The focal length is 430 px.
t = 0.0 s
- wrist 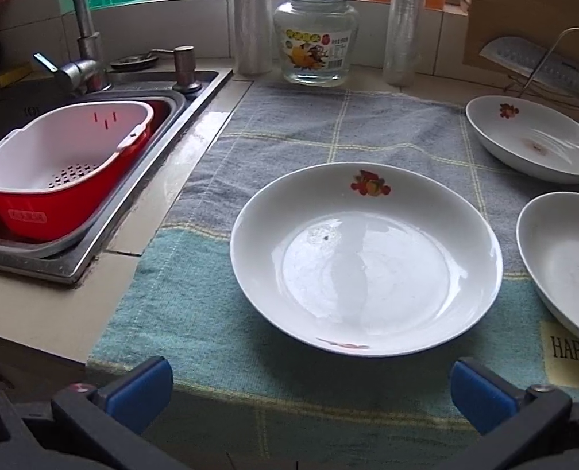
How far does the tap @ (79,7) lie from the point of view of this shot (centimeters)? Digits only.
50.6
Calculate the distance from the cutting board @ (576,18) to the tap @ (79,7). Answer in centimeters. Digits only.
70.7
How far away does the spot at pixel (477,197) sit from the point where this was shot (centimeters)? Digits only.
37.2
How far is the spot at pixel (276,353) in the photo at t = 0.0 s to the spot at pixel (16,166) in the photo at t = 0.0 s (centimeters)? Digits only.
43.8
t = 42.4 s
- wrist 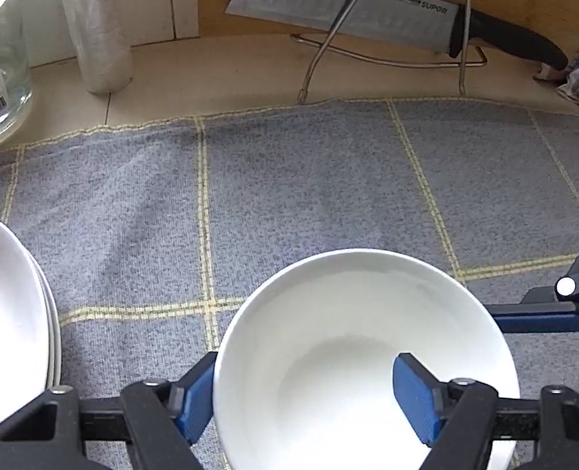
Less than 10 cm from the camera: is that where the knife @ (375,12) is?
no
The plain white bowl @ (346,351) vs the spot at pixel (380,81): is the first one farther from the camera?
no
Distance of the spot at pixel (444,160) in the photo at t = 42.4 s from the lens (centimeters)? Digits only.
31.0
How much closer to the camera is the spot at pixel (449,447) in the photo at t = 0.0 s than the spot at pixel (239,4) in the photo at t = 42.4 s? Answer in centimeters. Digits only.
5.9
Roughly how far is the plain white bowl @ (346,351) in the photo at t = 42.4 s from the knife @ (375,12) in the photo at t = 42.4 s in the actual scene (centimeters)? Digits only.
25.0
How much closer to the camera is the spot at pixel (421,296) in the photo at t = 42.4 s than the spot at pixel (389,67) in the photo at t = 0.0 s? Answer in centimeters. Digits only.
40.8
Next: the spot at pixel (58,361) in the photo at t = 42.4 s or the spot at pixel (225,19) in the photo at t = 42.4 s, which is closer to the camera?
spot at pixel (58,361) in the photo at t = 42.4 s
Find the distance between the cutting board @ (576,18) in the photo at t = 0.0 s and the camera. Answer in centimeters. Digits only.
44.4
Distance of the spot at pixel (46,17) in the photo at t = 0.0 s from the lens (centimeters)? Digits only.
64.3
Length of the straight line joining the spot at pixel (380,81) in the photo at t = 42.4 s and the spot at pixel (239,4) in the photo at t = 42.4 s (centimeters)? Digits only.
14.2
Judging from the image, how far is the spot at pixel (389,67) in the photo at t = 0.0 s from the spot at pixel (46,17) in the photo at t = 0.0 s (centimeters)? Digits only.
63.5
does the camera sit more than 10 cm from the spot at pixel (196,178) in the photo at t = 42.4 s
yes
